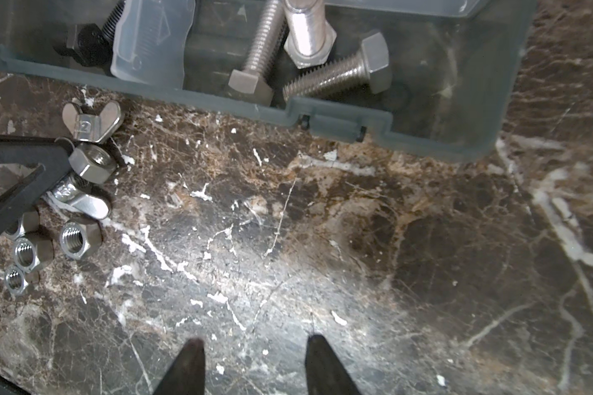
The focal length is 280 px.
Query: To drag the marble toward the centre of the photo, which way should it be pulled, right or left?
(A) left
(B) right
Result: (A) left
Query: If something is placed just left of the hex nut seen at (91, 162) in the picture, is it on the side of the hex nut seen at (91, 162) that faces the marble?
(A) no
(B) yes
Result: (A) no
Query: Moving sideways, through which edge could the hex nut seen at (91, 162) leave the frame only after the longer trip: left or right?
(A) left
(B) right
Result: (B) right
